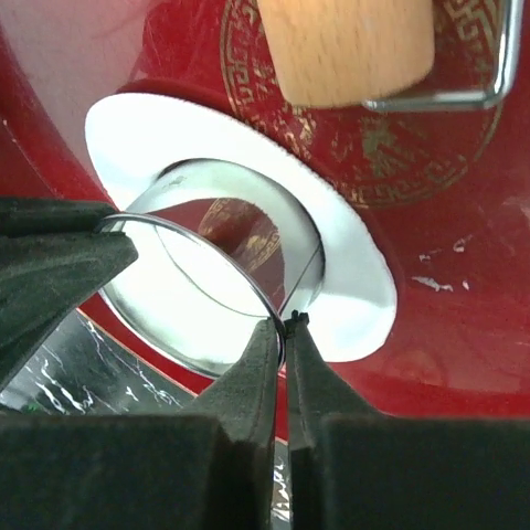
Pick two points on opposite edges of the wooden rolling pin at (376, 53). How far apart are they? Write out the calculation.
Actual size ~ 2.9 cm
Opposite edges: (271, 53), (433, 53)
Size in the image = 433 - 271 = 162 px
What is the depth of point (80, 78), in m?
0.149
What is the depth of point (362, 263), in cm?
14.8
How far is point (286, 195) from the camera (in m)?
0.143
